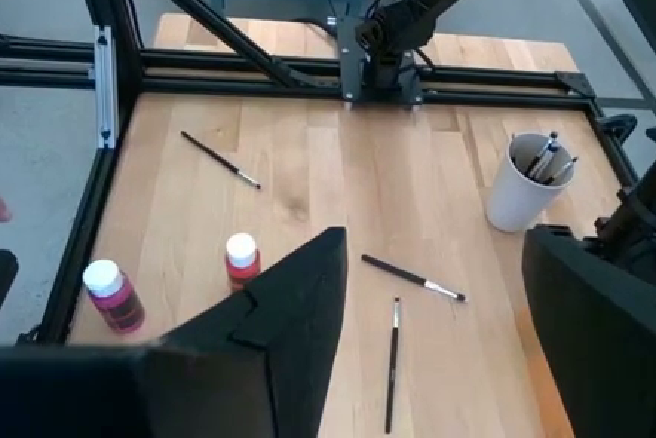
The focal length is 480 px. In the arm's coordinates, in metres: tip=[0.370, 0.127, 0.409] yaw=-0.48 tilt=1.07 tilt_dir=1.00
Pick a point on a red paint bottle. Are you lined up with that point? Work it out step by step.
Red paint bottle: pixel (109, 287)
Where the gripper would land if lowered straight down: below the image
Error right in the image ≈ -0.212 m
Error up in the image ≈ 0.133 m
Image right, in the arm's axes = (cos(yaw), sin(yaw)) = (cos(-0.48), sin(-0.48)) = (0.887, -0.462)
Image up, in the arm's axes = (-sin(yaw), cos(yaw)) = (0.462, 0.887)
Move = error right * image right + error up * image up = -0.212 * (0.887, -0.462) + 0.133 * (0.462, 0.887) = (-0.127, 0.216) m
Goal = tip + move = (0.370, 0.127) + (-0.127, 0.216) = (0.243, 0.343) m
Length of the move = sqrt((-0.127)^2 + 0.216^2) = 0.251 m
Lined up (within 0.02 m)? 0.251 >= 0.02, so no
